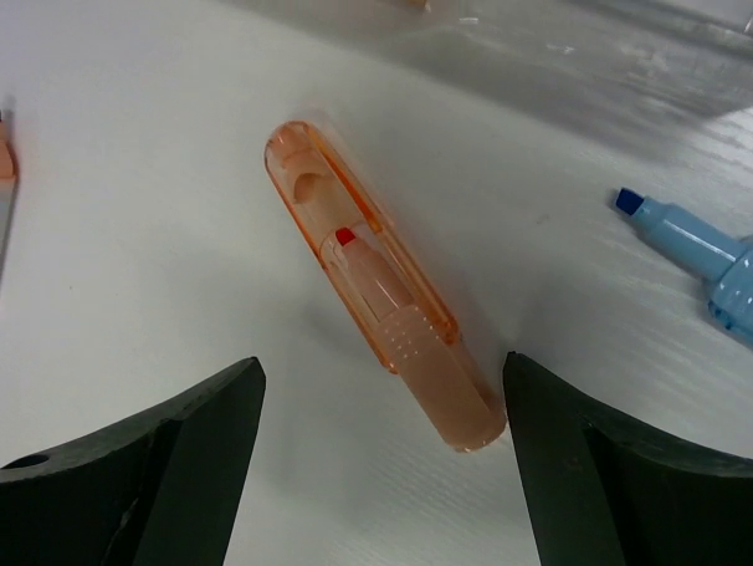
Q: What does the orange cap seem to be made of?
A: It seems to be made of translucent plastic.
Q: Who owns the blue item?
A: Can't tell from the photo.
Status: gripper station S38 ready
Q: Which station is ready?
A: S38
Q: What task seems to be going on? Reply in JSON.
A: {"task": "picking up or placing a small marker and its cap"}
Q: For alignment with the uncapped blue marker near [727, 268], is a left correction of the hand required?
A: no
